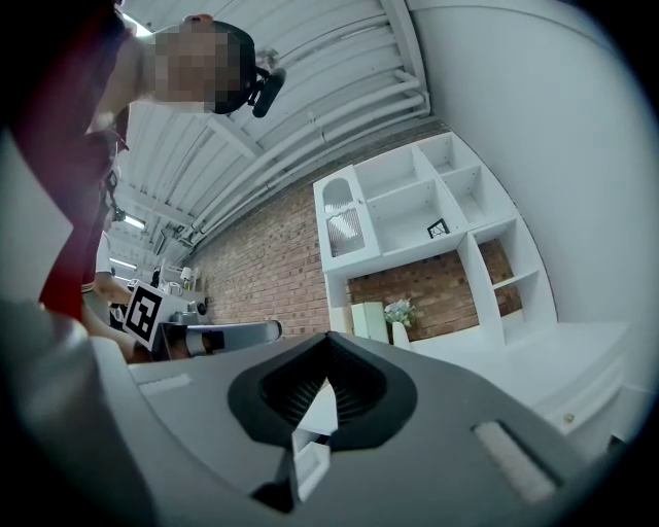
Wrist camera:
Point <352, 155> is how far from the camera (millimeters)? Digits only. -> 1413
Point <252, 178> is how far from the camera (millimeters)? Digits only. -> 1645
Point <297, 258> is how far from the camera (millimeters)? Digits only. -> 1354
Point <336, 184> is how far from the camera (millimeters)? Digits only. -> 971
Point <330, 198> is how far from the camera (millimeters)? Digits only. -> 965
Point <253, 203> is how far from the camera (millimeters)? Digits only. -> 1975
